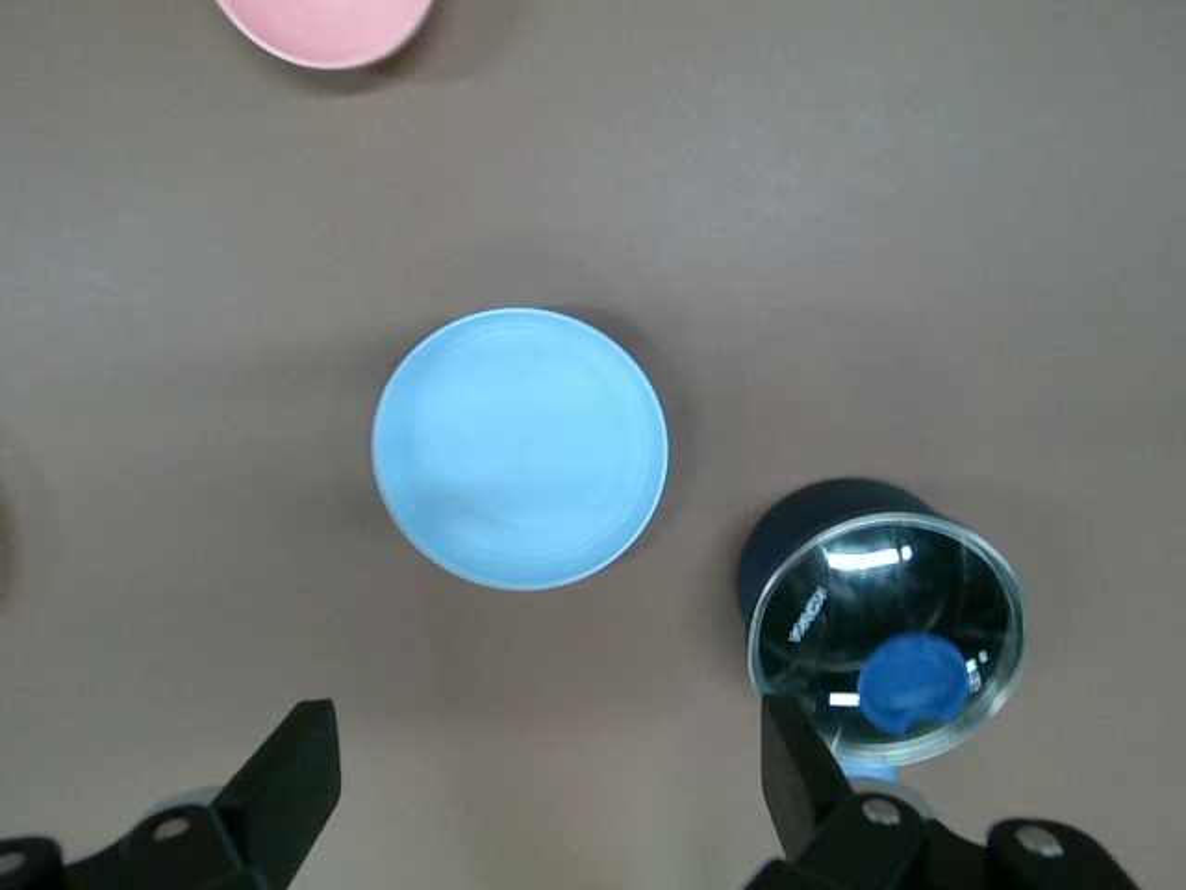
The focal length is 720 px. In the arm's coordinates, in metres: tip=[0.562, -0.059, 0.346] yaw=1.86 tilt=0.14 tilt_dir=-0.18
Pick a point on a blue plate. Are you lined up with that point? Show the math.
Blue plate: pixel (521, 440)
Spot straight below the gripper: (609, 413)
Error right in the picture ≈ -0.062 m
Error up in the picture ≈ -0.020 m
Picture right, in the arm's axes = (cos(yaw), sin(yaw)) = (cos(1.86), sin(1.86)) = (-0.285, 0.958)
Picture up, in the arm's axes = (-sin(yaw), cos(yaw)) = (-0.958, -0.285)
Move = error right × picture right + error up × picture up = -0.062 × (-0.285, 0.958) + (-0.020) × (-0.958, -0.285) = (0.037, -0.054) m
New position = tip + move = (0.562, -0.059) + (0.037, -0.054) = (0.599, -0.113) m
Length of the move = √(0.037² + (-0.054)²) = 0.065 m
Lined up (within 0.02 m)? 0.065 ≥ 0.02, so no
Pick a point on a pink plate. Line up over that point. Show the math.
Pink plate: pixel (306, 32)
Spot straight below the gripper: (609, 413)
Error right in the picture ≈ -0.183 m
Error up in the picture ≈ 0.241 m
Picture right, in the arm's axes = (cos(yaw), sin(yaw)) = (cos(1.86), sin(1.86)) = (-0.285, 0.958)
Picture up, in the arm's axes = (-sin(yaw), cos(yaw)) = (-0.958, -0.285)
Move = error right × picture right + error up × picture up = -0.183 × (-0.285, 0.958) + 0.241 × (-0.958, -0.285) = (-0.179, -0.244) m
New position = tip + move = (0.562, -0.059) + (-0.179, -0.244) = (0.383, -0.303) m
Length of the move = √((-0.179)² + (-0.244)²) = 0.303 m
Lined up before the move (within 0.02 m)? 0.303 ≥ 0.02, so no
